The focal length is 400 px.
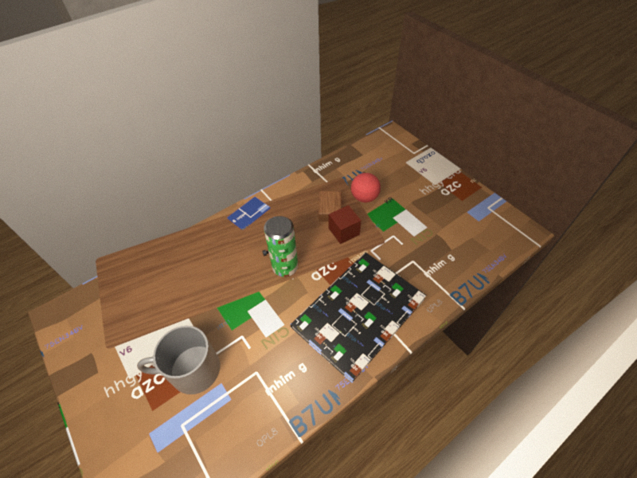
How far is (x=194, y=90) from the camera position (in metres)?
1.065

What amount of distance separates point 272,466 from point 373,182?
566 mm

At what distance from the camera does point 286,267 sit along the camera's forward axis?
76.0 cm

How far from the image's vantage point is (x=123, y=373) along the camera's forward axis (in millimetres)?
683

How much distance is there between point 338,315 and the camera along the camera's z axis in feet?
2.378

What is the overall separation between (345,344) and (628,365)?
0.416 meters

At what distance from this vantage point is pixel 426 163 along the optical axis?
98.0 centimetres

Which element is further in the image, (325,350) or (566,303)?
(566,303)

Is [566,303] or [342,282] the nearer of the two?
[342,282]

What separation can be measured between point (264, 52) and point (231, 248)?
0.619 m

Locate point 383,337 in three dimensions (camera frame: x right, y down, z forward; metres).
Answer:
(0.115, 0.174, 0.698)

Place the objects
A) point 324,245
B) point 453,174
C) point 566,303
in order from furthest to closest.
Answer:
point 566,303, point 453,174, point 324,245

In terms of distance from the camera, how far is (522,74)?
2.371ft

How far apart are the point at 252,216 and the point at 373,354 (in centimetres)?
40.5

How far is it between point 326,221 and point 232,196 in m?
0.644

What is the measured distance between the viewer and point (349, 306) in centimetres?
73.5

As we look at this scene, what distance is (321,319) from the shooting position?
72.0 cm

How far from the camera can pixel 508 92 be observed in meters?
0.763

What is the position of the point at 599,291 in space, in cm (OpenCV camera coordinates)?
(108.9, 20.2, 152.9)

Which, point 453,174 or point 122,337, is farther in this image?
point 453,174

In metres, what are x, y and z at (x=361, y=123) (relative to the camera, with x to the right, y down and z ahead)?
(0.239, -0.639, 2.178)

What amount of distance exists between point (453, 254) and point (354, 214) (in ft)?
0.721

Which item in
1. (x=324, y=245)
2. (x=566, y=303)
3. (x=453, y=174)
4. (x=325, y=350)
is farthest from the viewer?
(x=566, y=303)
